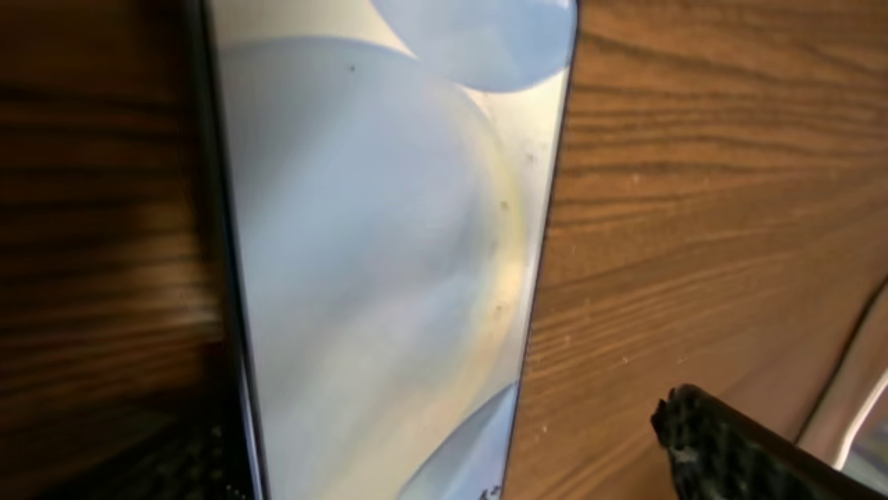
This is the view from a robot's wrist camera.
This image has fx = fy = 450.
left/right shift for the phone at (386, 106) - 10 millimetres left
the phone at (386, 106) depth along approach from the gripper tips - 14 millimetres
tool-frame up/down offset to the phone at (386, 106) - 60 millimetres up
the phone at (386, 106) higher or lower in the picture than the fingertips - higher
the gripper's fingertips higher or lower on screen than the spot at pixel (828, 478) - higher
